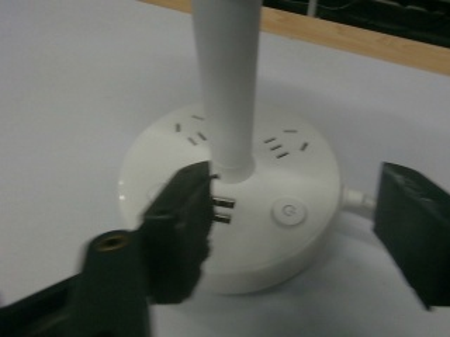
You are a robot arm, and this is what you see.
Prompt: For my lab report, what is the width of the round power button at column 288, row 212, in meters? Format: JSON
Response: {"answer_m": 0.016}

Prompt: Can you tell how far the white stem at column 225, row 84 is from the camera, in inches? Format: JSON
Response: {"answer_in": 4.5}

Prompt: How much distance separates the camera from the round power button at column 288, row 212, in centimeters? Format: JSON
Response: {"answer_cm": 14.7}

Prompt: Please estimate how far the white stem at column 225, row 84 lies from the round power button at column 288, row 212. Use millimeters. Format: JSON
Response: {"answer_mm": 67}

